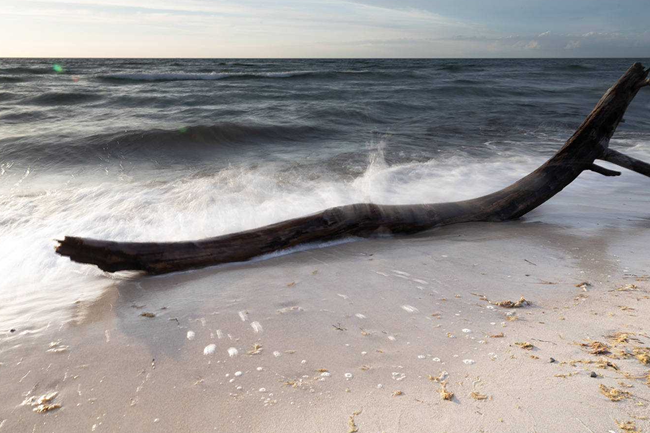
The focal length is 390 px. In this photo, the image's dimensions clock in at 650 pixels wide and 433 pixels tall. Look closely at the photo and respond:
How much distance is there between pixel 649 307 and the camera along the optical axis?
1903 mm

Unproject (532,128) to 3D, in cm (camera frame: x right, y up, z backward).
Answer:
(528, 223, -958)

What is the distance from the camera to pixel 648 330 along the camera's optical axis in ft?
5.54

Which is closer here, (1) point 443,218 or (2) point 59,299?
(2) point 59,299

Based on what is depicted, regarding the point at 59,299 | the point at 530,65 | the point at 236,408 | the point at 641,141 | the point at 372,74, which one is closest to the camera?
the point at 236,408

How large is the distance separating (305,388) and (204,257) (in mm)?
1521

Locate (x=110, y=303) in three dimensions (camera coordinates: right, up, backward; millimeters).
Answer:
(-1264, -510, -2443)

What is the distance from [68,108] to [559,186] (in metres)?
13.2

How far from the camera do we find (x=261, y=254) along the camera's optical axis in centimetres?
301

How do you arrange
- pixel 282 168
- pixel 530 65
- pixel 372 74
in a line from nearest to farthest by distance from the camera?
pixel 282 168
pixel 372 74
pixel 530 65

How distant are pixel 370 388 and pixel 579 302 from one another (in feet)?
4.32

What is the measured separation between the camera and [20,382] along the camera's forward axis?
71.3 inches

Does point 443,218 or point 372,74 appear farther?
point 372,74

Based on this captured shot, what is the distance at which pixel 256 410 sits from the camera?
4.92ft

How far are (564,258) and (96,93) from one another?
1711cm

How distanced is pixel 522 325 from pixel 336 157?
538 centimetres

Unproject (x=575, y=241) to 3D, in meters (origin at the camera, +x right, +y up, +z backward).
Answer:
(2.02, -0.20, -3.05)

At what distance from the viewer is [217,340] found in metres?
1.96

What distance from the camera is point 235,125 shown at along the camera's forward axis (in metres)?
9.22

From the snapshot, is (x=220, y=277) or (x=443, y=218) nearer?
(x=220, y=277)

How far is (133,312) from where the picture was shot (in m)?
2.31

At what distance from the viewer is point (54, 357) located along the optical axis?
6.41 feet

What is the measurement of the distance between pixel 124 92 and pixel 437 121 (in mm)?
12557
